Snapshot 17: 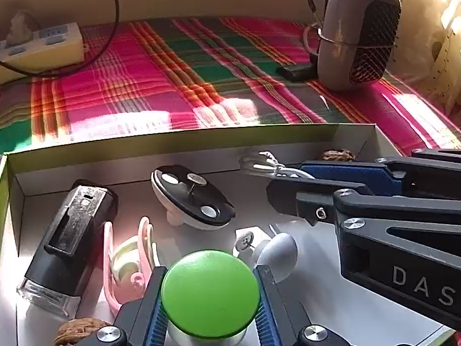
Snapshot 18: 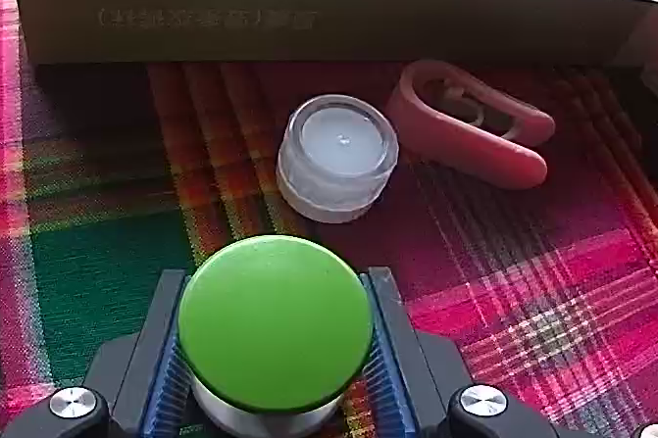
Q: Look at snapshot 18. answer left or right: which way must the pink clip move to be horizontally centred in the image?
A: left
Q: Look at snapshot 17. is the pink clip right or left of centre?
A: left
